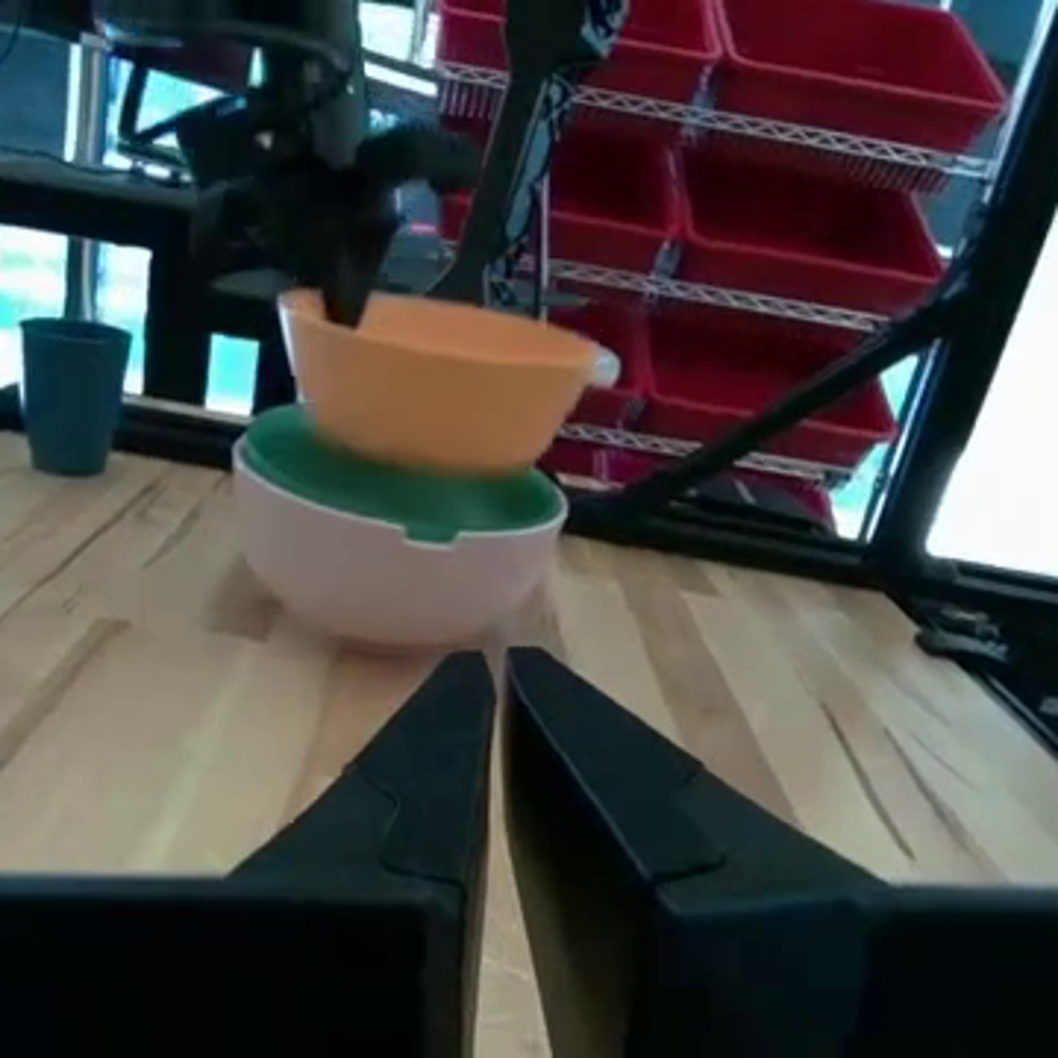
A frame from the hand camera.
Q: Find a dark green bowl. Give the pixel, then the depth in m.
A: (404, 486), 0.480 m
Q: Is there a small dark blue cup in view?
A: Yes.
